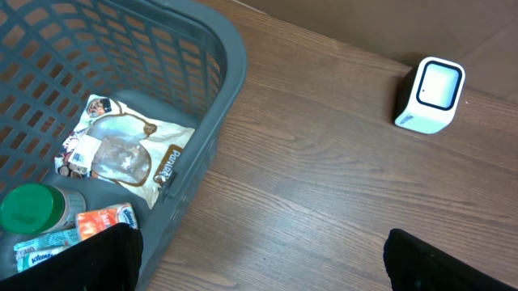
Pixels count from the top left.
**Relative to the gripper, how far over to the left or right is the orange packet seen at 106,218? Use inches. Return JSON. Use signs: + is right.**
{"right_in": -9.0}

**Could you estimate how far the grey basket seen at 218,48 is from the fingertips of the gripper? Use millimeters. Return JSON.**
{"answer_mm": 206}

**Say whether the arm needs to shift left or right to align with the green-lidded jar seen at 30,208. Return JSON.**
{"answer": "left"}

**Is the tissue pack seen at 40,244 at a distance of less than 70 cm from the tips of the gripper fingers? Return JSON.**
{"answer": true}

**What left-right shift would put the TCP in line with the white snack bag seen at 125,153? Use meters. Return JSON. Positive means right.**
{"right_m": -0.219}

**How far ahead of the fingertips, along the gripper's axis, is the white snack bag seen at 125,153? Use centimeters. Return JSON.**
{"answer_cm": 30.8}

